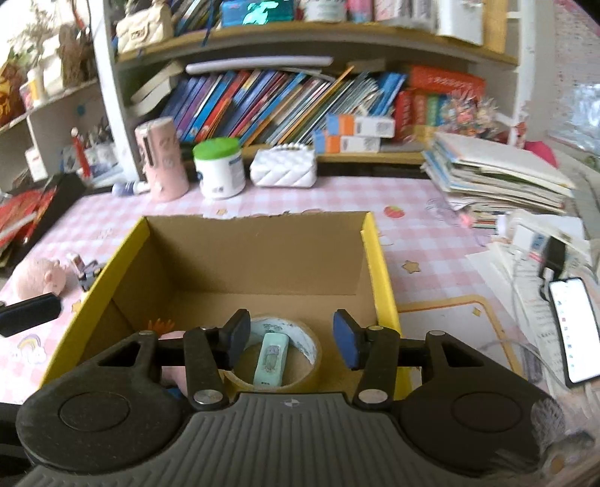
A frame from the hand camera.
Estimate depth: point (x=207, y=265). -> 31.7 cm.
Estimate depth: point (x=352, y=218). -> 26.5 cm.
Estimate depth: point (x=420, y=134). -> 63.8 cm.
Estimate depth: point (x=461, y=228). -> 42.8 cm.
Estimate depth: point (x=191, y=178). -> 60.3 cm.
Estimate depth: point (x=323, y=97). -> 55.4 cm.
